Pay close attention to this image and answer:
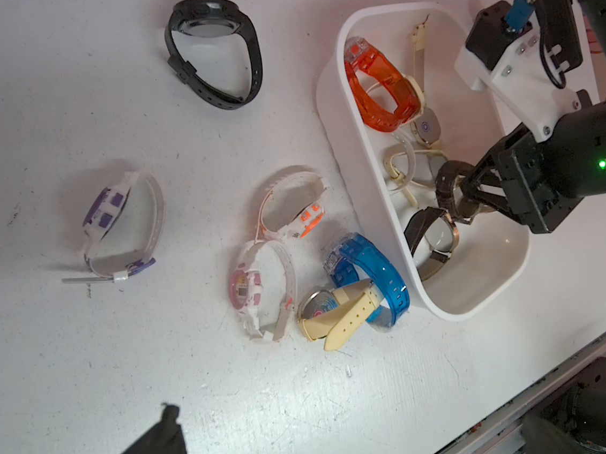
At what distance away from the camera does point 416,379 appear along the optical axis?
330 millimetres

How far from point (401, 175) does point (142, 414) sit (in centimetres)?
27.0

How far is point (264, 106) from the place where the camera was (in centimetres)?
30.3

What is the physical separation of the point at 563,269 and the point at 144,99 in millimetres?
517

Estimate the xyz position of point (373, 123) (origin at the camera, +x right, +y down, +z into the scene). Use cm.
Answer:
(6.1, -8.0, 29.6)

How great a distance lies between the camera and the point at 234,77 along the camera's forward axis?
0.972 feet

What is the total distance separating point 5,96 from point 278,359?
0.232 m

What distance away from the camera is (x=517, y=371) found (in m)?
0.390

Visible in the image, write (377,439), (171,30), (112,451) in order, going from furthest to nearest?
(377,439), (171,30), (112,451)

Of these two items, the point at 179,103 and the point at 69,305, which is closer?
the point at 69,305

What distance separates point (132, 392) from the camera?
24.1 centimetres

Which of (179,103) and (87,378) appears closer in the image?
(87,378)

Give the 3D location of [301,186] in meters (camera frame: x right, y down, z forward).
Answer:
(0.001, -0.032, 0.308)

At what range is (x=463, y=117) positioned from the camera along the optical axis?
36.6cm

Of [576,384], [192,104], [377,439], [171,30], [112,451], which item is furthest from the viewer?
[576,384]

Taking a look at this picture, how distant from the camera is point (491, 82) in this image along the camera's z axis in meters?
0.251

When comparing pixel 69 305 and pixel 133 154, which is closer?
pixel 69 305

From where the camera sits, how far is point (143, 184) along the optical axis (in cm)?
26.0

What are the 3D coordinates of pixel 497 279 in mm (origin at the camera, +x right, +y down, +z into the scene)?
(191, 48, 328)

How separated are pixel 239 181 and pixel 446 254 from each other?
0.203 meters

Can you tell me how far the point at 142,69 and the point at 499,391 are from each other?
44.2 cm

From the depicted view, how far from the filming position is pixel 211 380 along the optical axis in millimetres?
260

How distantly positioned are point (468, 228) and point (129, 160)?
1.062 ft
